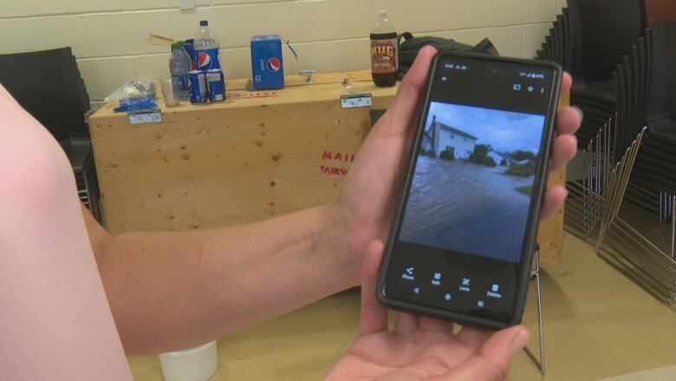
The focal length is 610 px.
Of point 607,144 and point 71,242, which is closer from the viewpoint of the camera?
point 71,242

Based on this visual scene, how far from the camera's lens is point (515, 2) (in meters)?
2.72

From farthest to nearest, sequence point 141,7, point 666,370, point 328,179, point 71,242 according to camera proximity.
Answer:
point 141,7 > point 328,179 > point 666,370 > point 71,242

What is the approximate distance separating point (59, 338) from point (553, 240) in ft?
6.51

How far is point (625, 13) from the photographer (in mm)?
2604

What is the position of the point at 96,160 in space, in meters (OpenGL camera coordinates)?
(-0.75, 0.09, -1.90)

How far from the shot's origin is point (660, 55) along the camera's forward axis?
6.69 feet

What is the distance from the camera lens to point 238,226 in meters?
0.85

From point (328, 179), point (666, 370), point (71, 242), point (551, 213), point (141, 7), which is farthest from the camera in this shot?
point (141, 7)

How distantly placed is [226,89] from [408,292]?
1.71 m

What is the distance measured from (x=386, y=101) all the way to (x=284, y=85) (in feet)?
1.46

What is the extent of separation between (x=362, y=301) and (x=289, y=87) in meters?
1.63

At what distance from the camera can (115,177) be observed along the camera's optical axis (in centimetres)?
193

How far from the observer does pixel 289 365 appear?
6.15 feet

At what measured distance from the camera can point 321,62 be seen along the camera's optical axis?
260 cm

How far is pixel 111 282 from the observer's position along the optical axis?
2.49 feet

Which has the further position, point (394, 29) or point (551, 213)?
point (394, 29)

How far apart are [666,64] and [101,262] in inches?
77.4

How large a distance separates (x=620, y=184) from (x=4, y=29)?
7.88 ft

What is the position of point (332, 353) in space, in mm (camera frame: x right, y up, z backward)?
(-18, -512, -1916)

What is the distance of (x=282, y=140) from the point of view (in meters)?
1.98

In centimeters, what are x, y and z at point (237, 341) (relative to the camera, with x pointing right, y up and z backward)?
(-34, -50, -203)

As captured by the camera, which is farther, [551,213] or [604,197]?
[604,197]
